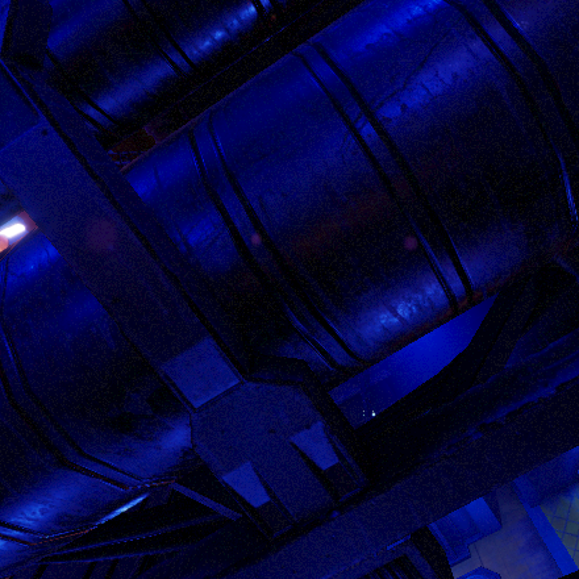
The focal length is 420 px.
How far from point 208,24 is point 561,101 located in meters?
1.53

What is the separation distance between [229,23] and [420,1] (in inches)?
38.7

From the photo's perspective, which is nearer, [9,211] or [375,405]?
[9,211]

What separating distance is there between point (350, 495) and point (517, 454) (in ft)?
1.65

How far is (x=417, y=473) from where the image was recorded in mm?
1265

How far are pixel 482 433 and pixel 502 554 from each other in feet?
58.8

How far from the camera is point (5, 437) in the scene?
5.37 feet

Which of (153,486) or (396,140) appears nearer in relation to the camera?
(396,140)

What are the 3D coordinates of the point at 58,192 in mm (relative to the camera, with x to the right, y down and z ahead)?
(-546, -237, 1029)

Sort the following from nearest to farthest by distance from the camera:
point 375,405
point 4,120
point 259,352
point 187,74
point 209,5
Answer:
point 4,120 → point 259,352 → point 209,5 → point 187,74 → point 375,405

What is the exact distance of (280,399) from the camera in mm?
1238

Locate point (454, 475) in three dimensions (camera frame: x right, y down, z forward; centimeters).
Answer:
(49, 53, 126)

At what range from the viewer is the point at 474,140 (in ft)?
3.93

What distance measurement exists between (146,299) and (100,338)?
0.50 meters

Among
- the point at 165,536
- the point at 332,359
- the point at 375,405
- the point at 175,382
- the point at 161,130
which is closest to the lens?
the point at 175,382

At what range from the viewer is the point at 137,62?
1.90 meters

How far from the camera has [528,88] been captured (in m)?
1.14

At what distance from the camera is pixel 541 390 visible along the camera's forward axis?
3.91 ft

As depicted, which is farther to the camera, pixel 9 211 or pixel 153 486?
pixel 9 211

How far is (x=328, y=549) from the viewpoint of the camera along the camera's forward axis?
137 cm

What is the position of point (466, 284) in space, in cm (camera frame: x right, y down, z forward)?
(63, -2, 146)

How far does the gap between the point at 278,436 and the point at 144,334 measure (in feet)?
1.57

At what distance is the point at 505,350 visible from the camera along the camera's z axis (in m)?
1.97
